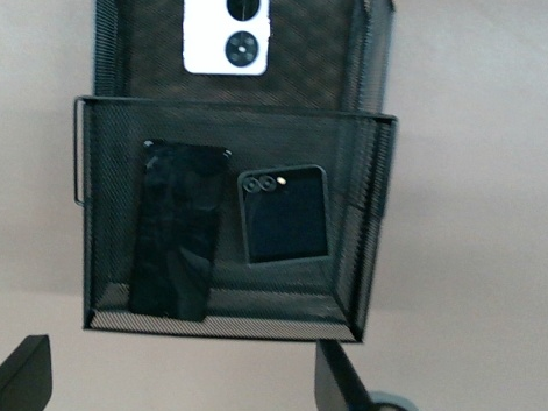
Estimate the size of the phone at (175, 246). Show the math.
Physical span ≈ 15.3 cm
Edges: (168, 316), (187, 144)
Span in the image = √((187 − 168)² + (316 − 144)²) = 173 px
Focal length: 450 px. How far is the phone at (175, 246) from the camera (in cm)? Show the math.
Depth = focal length × physical span / span in the image = 450 × 15.3 / 173 = 39.8 cm
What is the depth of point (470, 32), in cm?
48.8
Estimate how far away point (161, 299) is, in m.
0.396
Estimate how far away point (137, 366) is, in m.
0.564
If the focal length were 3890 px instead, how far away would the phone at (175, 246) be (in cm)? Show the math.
Depth = focal length × physical span / span in the image = 3890 × 15.3 / 173 = 344.0 cm
